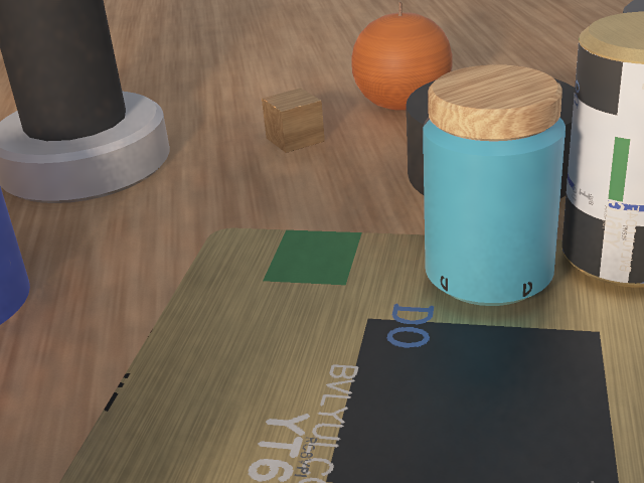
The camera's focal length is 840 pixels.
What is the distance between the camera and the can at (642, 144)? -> Around 0.381 m
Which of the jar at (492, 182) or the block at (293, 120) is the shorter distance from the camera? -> The jar
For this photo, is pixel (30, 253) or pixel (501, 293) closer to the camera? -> Pixel (501, 293)
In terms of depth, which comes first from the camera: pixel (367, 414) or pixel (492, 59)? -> Pixel (367, 414)
